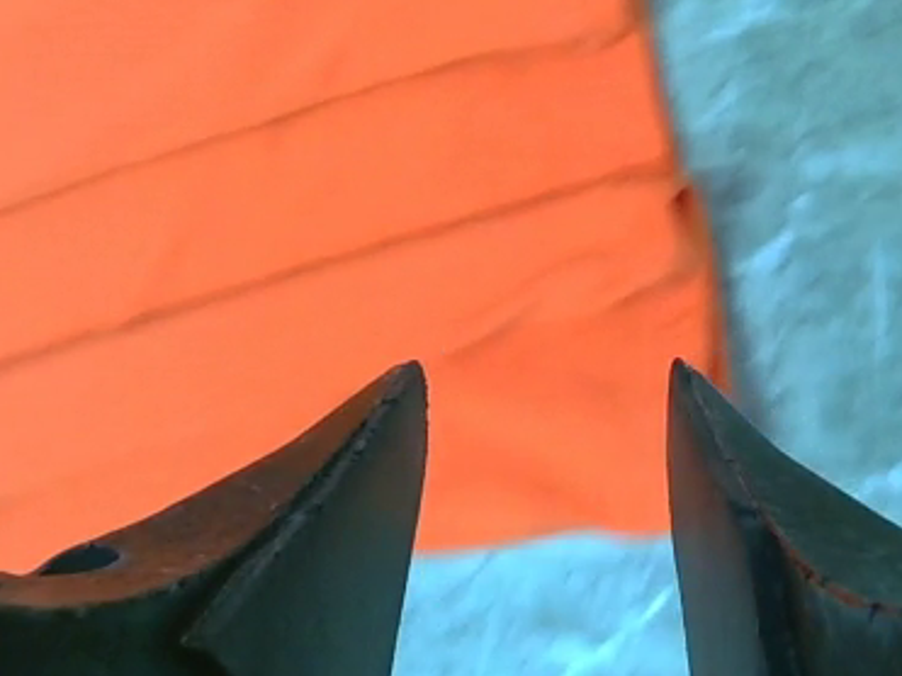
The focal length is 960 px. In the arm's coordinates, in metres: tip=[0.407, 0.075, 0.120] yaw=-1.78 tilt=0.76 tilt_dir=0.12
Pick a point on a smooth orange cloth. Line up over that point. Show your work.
Smooth orange cloth: at (251, 105)
Spot straight below the gripper: (675, 280)
Gap right in the picture ≈ -0.121 m
Gap up in the picture ≈ 0.045 m
Picture right, in the arm's axes = (cos(yaw), sin(yaw)) = (cos(-1.78), sin(-1.78)) = (-0.208, -0.978)
Picture up, in the arm's axes = (-sin(yaw), cos(yaw)) = (0.978, -0.208)
Move = gap right · picture right + gap up · picture up = -0.121 · (-0.208, -0.978) + 0.045 · (0.978, -0.208) = (0.069, 0.109) m
Target = tip + move = (0.407, 0.075) + (0.069, 0.109) = (0.476, 0.184) m
Distance to move = √(0.069² + 0.109²) = 0.129 m
Lined up before moving (within 0.02 m)? 0.129 ≥ 0.02, so no
